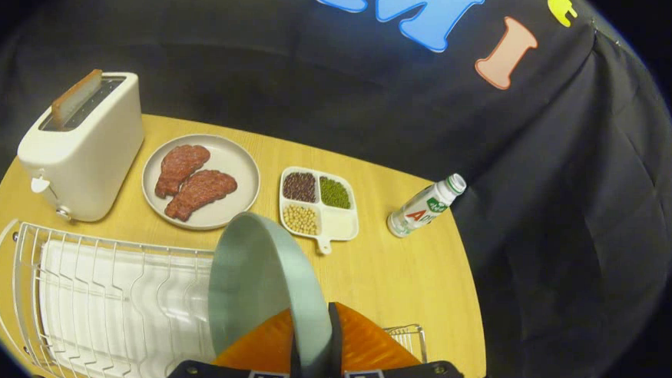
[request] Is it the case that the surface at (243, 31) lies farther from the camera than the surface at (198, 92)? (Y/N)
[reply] N
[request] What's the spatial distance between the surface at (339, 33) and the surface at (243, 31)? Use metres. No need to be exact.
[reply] 0.20m
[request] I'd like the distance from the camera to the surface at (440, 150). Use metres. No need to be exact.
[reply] 0.82m
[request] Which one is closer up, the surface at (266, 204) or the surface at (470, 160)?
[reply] The surface at (266, 204)
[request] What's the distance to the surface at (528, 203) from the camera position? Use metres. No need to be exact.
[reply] 0.72m
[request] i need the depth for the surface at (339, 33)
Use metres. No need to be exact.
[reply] 0.44m
